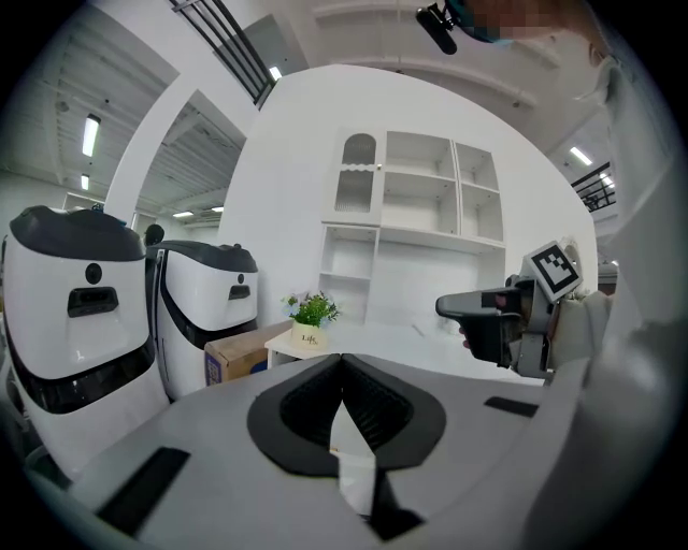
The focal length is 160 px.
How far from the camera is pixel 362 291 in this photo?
3.271ft

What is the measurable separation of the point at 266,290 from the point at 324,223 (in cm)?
66.7

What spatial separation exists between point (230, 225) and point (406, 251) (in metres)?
1.444

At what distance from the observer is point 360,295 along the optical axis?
99.8 cm

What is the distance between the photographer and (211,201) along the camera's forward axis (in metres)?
3.120

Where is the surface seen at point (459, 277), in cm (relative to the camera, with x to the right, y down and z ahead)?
(74.1, 1.0, 88.6)

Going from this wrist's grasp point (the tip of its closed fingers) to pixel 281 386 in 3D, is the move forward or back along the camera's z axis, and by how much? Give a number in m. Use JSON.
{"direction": "back", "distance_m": 0.044}

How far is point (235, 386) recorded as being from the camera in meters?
0.061

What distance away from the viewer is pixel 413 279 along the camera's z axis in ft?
3.103

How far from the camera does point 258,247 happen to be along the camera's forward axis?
115.0 centimetres

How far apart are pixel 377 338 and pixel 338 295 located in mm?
444

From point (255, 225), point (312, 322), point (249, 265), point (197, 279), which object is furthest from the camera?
point (255, 225)

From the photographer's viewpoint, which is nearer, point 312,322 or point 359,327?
point 312,322

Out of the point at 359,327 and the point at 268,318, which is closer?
the point at 359,327

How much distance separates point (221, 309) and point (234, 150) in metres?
2.409

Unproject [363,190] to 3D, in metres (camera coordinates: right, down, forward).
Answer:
(0.115, -0.436, 0.766)

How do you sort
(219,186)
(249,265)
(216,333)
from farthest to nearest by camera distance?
(219,186), (249,265), (216,333)

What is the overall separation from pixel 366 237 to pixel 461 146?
2.792 ft

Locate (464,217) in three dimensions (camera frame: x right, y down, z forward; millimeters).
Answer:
(817, -389, 887)

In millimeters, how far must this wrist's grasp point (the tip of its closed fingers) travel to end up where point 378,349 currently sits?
488

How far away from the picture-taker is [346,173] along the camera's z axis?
788 millimetres

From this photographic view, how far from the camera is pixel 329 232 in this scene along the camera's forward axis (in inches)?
33.97

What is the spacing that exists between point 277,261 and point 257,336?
0.591 m

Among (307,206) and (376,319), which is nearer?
(376,319)

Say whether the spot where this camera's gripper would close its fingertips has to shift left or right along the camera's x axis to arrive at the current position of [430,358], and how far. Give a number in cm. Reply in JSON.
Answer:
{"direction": "right", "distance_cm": 30.4}

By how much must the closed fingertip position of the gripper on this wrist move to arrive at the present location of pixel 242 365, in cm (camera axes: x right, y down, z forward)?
(-35.5, 26.3, 36.6)

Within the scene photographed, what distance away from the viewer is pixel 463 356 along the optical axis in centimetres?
50.2
